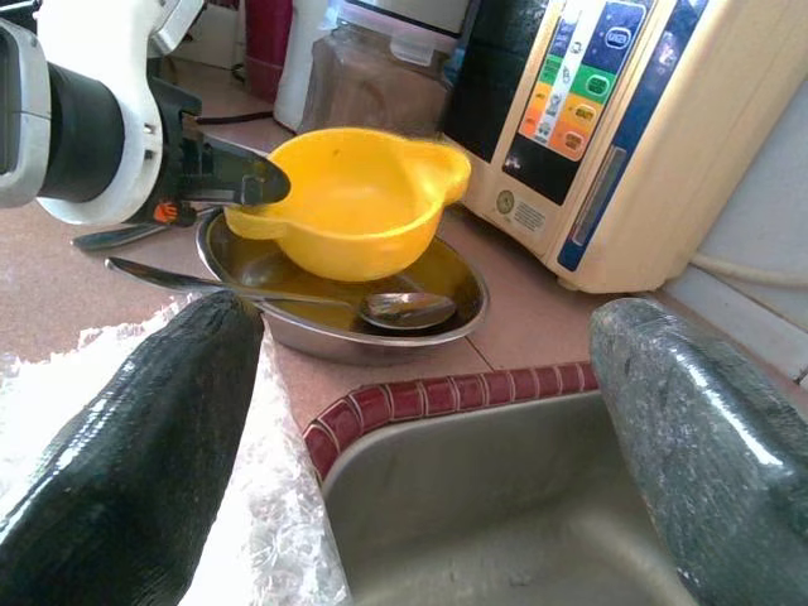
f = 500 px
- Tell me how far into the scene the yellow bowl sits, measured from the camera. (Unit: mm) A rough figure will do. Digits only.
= 328
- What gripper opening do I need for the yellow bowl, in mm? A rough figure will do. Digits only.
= 110
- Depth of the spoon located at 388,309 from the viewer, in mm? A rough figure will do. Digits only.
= 259
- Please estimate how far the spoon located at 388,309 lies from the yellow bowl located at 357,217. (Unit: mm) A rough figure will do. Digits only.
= 92
